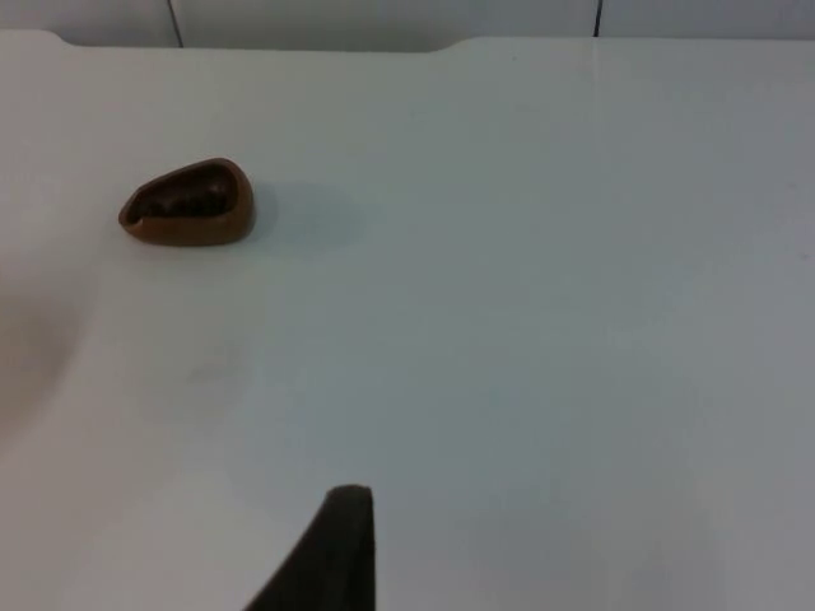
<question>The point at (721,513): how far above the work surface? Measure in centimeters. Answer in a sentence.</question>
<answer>The point at (721,513) is 0.0 centimetres above the work surface.</answer>
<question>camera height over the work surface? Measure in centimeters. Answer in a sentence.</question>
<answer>The camera is 38.5 centimetres above the work surface.</answer>
